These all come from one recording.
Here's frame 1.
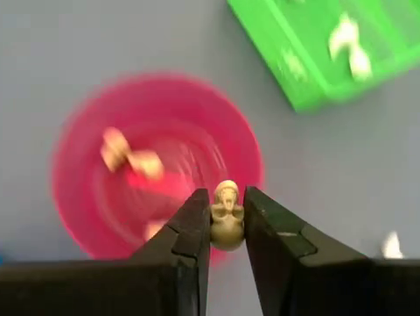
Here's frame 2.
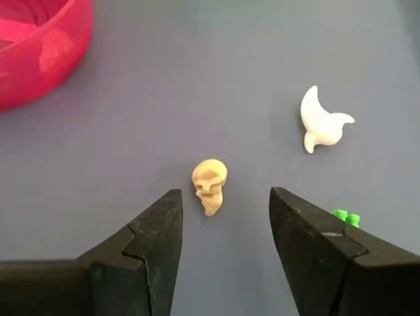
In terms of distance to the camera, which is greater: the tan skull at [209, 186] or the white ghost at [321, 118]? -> The white ghost.
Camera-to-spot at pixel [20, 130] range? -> 129 mm.
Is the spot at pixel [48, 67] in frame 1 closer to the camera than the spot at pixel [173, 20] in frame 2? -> No.
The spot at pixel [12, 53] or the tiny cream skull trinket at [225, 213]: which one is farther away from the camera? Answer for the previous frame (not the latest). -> The spot at pixel [12, 53].
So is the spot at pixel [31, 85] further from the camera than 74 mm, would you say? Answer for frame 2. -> Yes.
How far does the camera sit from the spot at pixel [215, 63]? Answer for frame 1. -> 237 mm.
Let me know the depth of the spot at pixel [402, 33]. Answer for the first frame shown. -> 224 mm.
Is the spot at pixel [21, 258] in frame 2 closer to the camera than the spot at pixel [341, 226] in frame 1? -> Yes.
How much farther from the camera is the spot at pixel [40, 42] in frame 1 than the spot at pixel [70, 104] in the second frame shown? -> 84 mm.
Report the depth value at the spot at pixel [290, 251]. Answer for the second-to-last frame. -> 63 mm.
